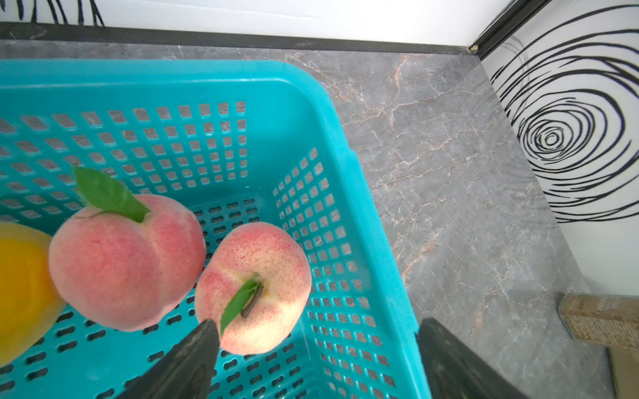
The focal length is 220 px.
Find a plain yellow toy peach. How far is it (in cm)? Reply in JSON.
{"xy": [258, 250], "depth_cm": 13.8}
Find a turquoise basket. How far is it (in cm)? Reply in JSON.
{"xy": [220, 135], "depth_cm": 15.3}
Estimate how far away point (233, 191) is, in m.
0.207
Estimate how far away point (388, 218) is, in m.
0.266
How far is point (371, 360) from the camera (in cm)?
14.0
